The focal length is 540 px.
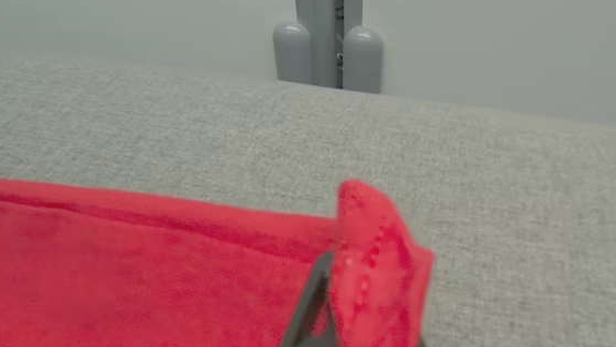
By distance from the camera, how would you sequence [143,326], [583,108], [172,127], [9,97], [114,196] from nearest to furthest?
[143,326]
[114,196]
[172,127]
[9,97]
[583,108]

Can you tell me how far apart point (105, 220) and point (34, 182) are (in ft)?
0.115

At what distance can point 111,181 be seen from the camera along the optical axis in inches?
8.10

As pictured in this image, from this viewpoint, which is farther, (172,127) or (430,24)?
(430,24)

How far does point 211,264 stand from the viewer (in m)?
0.157

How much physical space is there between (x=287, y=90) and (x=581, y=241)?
0.150 meters

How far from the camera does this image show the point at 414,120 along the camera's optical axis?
24.3cm

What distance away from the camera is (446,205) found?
192mm

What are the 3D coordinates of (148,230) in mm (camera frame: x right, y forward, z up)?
(-49, 168, -18)

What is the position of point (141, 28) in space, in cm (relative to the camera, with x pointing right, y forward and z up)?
(-17.2, 59.2, 14.9)

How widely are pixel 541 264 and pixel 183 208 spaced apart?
0.383 feet

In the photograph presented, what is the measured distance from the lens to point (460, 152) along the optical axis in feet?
0.722

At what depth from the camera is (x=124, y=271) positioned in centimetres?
16.0

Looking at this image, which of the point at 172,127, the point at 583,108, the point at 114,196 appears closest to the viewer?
the point at 114,196

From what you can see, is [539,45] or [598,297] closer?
[598,297]

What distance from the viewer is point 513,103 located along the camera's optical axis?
0.522m

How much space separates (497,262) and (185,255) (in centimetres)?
10.0

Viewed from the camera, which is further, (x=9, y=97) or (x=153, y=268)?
(x=9, y=97)

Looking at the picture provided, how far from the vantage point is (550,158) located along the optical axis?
0.218m

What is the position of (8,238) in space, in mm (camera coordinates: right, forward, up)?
(-95, 175, -21)

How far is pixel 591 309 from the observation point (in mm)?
154

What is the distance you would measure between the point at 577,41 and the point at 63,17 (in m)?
0.518

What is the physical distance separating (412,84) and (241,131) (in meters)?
0.345
